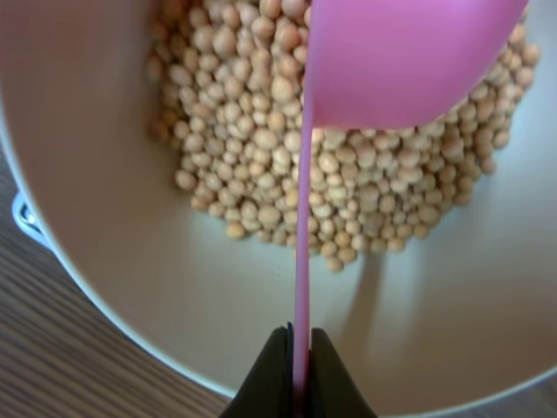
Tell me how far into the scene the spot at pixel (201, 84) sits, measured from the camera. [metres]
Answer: Estimated at 0.133 m.
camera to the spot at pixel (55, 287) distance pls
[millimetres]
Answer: I'd estimate 208 mm.
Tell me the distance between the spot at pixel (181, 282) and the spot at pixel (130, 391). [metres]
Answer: About 0.147 m.
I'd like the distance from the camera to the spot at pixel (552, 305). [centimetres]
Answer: About 10.0 cm.
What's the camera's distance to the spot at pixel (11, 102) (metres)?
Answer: Around 0.084 m.
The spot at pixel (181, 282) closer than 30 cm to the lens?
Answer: Yes.
